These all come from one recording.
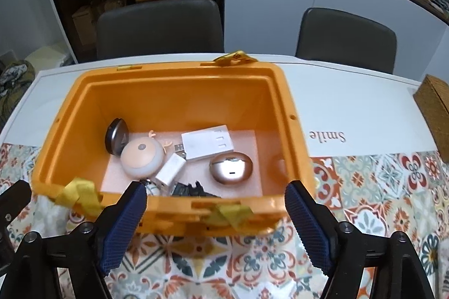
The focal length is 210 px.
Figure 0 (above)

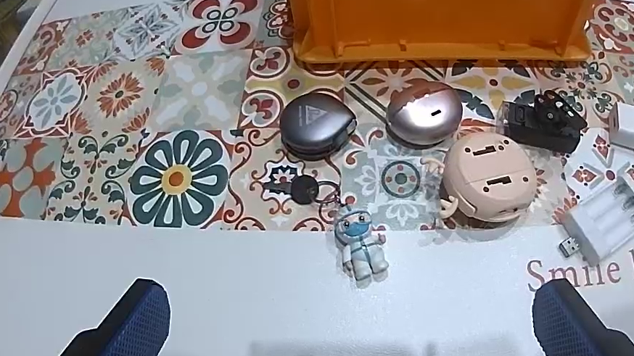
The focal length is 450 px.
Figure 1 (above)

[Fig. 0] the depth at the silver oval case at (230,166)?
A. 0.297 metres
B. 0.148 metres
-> A
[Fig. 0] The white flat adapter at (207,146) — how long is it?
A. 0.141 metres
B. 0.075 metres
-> B
